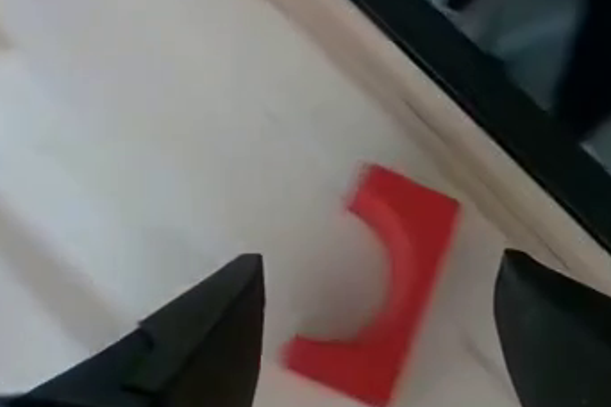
From the fingertips, the distance to the red arch block comes to 76 mm.
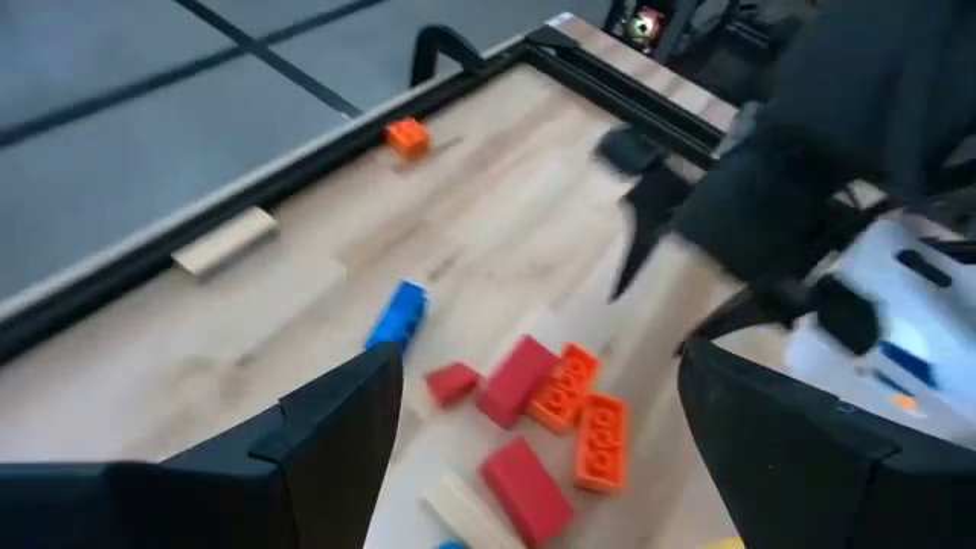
From the fingertips, the distance to the blue block @ (x=401, y=317) comes to 262 mm.
